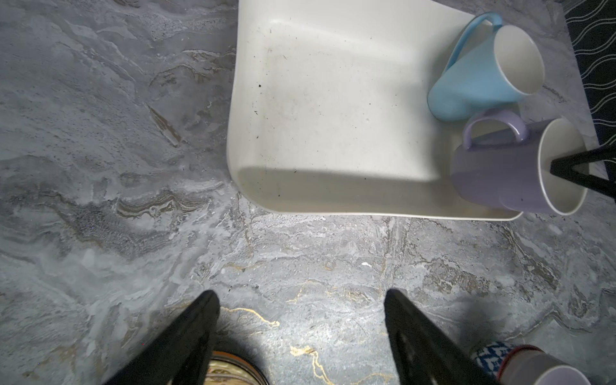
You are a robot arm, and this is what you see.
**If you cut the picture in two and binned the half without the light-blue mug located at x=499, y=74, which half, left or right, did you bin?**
left

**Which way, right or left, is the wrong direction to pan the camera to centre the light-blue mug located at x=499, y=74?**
left

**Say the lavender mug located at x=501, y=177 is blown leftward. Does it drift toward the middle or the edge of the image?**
the middle

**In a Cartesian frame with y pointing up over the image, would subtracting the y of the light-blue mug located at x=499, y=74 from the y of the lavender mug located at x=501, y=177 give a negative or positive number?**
negative

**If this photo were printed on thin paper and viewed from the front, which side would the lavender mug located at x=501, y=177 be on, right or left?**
right

